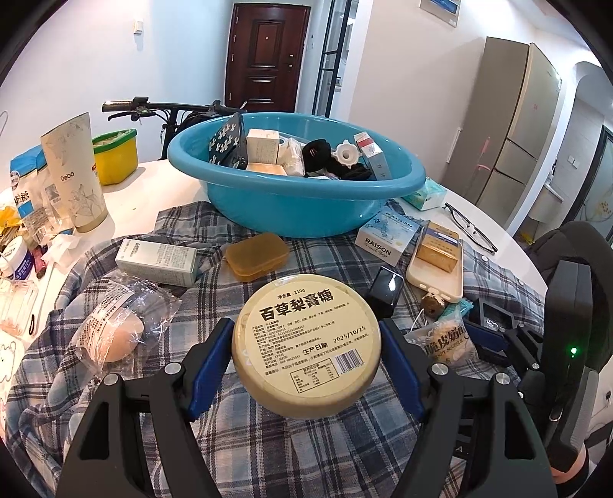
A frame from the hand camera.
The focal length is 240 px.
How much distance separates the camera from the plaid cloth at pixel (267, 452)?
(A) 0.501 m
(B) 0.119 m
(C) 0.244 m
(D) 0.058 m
(B)
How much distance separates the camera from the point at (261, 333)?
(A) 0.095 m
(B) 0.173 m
(A)
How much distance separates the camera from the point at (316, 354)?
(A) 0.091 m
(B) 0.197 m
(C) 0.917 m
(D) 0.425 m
(A)
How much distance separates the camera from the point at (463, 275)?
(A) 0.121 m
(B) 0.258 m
(B)
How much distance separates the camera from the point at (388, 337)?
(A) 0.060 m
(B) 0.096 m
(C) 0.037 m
(B)
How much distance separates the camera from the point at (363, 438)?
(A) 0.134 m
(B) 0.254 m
(A)
